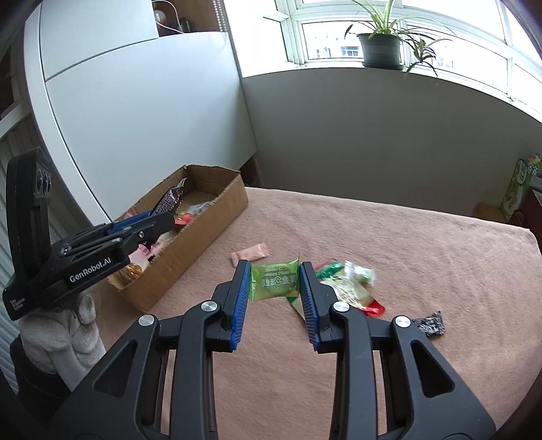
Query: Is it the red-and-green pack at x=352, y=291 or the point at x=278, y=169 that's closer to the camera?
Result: the red-and-green pack at x=352, y=291
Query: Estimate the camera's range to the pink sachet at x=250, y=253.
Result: about 27.2 centimetres
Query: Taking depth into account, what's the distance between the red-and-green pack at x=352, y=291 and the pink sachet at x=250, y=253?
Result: about 13.9 centimetres
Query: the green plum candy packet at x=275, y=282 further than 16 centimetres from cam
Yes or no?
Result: no
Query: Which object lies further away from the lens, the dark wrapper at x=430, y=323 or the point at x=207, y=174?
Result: the point at x=207, y=174
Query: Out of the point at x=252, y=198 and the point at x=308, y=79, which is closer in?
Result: the point at x=252, y=198
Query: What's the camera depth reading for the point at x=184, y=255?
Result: about 25.8 centimetres
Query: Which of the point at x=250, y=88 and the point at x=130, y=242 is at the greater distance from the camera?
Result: the point at x=250, y=88
